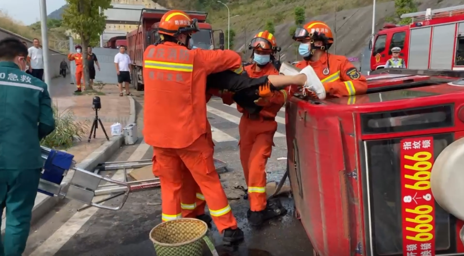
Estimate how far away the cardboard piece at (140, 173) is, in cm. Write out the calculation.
Endpoints: (129, 175), (152, 169)
True size: about 31.4 cm
Size in pixels = sqrt((152 - 129)^2 + (175 - 169)^2) = 24 px
Focal length: about 420 px
Distance from the camera = focal length * true size / size in pixels = 420 * 31.4 / 24 = 549.5 cm
